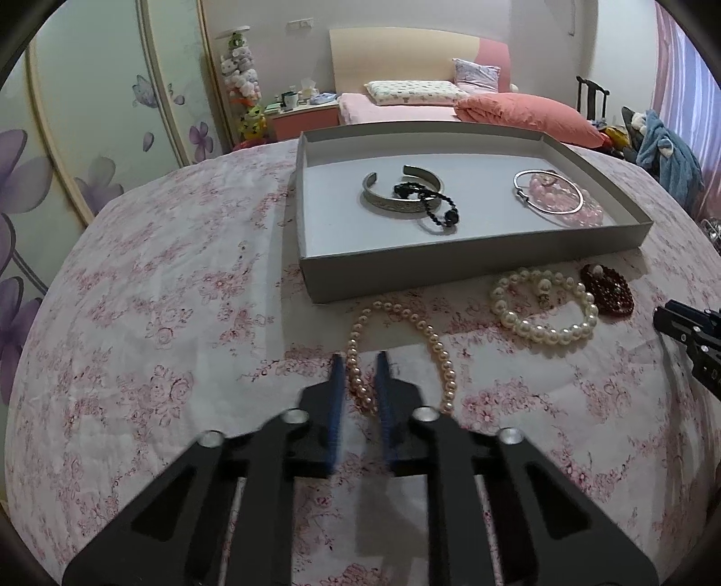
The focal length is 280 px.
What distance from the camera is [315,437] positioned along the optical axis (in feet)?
0.234

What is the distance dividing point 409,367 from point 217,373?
0.323 feet

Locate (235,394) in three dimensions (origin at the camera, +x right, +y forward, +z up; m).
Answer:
(-0.061, 0.121, -0.050)

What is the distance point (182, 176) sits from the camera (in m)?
0.313

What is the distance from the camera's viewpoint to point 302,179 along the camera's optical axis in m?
0.204

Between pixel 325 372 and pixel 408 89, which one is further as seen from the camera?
pixel 408 89

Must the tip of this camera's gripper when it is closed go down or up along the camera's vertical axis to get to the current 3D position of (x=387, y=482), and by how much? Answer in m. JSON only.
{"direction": "down", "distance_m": 0.043}

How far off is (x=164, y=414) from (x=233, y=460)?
0.293 ft

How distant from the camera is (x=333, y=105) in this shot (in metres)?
1.521

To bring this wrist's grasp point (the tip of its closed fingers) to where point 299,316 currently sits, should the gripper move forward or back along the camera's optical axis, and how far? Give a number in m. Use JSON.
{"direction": "forward", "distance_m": 0.019}

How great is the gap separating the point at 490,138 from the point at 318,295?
29.8 centimetres

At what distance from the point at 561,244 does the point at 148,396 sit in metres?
0.271

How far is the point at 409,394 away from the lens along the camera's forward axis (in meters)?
0.092

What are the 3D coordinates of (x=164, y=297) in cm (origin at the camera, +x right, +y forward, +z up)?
(-14.1, 16.5, -0.4)

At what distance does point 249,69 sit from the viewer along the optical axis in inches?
52.22

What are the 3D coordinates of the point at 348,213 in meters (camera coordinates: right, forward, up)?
(-0.008, 0.206, 0.060)

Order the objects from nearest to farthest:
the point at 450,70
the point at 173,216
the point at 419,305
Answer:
the point at 419,305 < the point at 173,216 < the point at 450,70

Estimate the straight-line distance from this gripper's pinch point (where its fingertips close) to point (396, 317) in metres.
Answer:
0.034

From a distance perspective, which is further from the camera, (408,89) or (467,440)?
(408,89)

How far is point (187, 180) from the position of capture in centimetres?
29.5

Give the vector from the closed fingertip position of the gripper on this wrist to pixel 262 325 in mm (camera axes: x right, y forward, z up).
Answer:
(-54, 16, 17)

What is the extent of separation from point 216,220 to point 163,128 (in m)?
1.329

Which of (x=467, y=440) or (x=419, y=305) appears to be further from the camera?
(x=419, y=305)

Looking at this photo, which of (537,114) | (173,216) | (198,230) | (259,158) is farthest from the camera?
(537,114)

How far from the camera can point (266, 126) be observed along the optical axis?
1652 mm

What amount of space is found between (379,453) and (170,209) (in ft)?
1.017

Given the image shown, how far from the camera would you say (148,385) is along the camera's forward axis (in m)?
0.122
